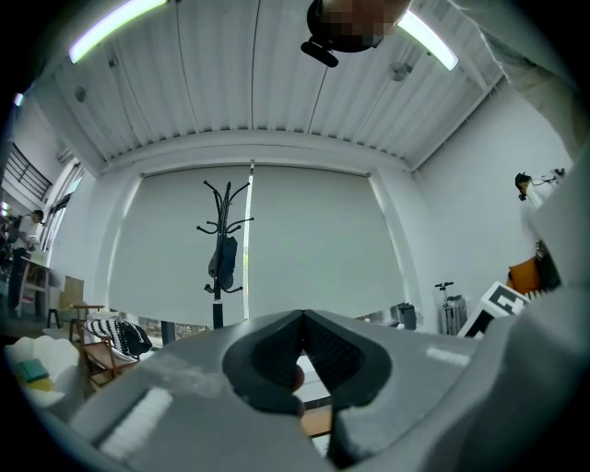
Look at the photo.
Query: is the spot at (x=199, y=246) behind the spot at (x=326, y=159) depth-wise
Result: No
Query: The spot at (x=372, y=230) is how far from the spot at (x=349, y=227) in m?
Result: ~0.33 m
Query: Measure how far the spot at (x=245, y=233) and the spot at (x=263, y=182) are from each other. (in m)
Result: ~0.67 m
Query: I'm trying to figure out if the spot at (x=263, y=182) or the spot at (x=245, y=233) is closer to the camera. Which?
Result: The spot at (x=245, y=233)
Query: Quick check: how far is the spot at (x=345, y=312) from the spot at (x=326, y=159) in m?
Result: ~1.86 m
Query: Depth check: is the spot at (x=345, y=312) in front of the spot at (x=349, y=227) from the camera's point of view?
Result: Yes
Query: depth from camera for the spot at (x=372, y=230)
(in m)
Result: ~1.58 m
